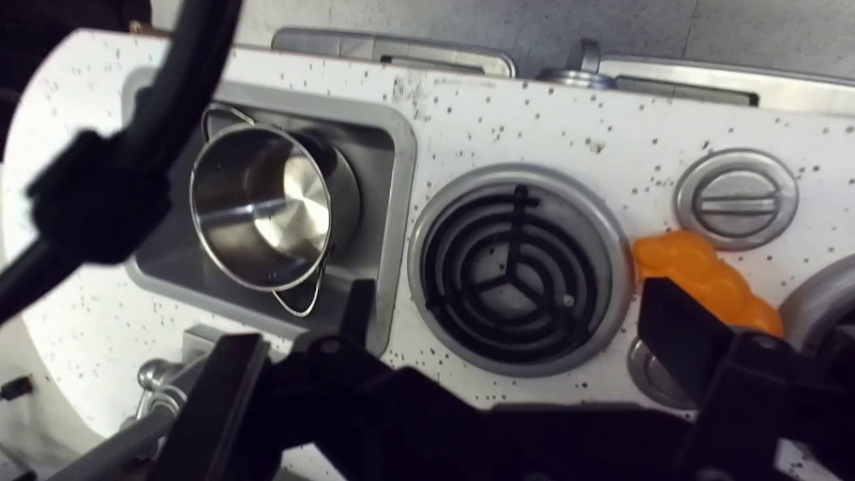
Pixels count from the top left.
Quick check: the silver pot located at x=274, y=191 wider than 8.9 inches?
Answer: No.
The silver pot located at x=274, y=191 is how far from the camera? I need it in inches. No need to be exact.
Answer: Approximately 16 inches.
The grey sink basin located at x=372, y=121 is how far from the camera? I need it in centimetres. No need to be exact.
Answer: Approximately 32 centimetres.
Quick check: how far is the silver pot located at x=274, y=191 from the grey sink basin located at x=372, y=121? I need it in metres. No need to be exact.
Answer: Approximately 0.13 metres.
